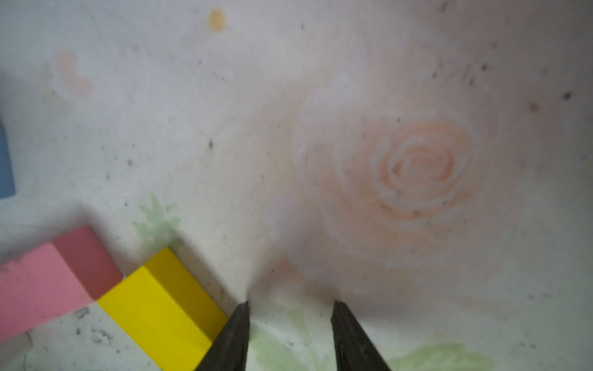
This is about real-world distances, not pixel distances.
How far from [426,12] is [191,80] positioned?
0.268 feet

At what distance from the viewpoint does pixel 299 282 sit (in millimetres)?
93

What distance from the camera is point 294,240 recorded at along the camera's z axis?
8.9 cm

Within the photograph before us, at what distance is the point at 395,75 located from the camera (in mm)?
71

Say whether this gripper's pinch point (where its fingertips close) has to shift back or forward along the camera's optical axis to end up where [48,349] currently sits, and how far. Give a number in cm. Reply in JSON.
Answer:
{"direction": "forward", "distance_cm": 2.1}

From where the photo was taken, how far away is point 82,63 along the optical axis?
0.251 feet

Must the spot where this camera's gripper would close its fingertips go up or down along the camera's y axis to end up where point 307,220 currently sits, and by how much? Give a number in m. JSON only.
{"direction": "up", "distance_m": 0.041}

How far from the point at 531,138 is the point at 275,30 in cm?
9.5

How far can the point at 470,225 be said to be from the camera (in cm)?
8.2

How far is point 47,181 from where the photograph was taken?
89 mm

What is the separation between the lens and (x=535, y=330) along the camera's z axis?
9.2 cm

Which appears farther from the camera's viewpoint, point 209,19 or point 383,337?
point 383,337

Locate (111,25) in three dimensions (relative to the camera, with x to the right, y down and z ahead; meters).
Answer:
(-0.063, -0.056, 0.073)

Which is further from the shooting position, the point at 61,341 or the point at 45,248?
the point at 61,341

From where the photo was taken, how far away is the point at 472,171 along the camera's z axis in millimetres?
77

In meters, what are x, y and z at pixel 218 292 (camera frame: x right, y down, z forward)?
(-0.034, 0.042, 0.098)

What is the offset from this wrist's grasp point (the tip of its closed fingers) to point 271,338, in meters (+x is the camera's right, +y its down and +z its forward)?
(-0.008, 0.015, 0.008)

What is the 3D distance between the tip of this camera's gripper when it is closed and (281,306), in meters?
0.005

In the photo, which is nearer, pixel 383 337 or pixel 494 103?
pixel 494 103

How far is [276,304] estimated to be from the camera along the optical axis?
0.10 m

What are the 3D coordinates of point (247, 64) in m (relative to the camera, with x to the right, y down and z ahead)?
(-0.015, -0.043, 0.073)

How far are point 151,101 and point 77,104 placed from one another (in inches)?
1.18

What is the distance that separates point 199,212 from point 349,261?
0.220 ft

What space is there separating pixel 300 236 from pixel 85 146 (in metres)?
0.09
